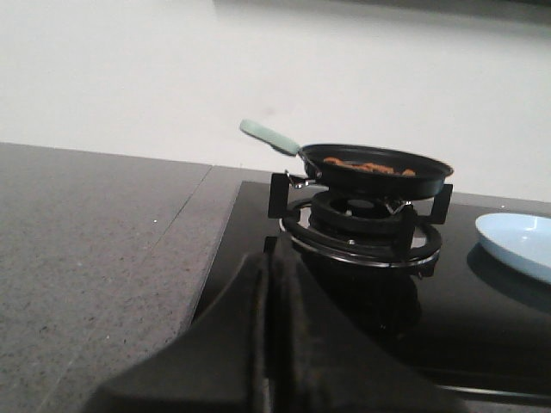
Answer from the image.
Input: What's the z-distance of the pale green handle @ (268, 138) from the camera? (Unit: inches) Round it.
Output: 15
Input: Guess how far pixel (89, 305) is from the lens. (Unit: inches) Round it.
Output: 12
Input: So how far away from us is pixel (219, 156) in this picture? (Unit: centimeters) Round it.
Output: 74
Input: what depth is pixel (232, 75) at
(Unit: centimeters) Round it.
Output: 70
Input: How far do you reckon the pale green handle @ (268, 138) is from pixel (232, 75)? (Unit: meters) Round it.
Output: 0.35
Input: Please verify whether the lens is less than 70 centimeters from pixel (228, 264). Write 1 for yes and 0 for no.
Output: 1
